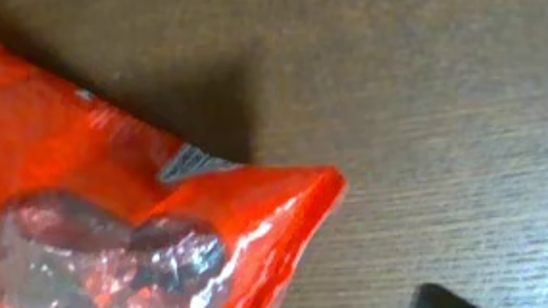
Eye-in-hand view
[INFO] the point at (522, 170) range from camera: 21.2 centimeters.
[INFO] distance from the point at (149, 87) to the point at (93, 137): 2.9 centimeters.
[INFO] the point at (93, 137) depth estimate: 19.1 centimeters.
[INFO] dist the point at (29, 47) to the point at (520, 297): 18.1 centimeters.
[INFO] the point at (243, 18) distance from lens: 20.3 centimeters.
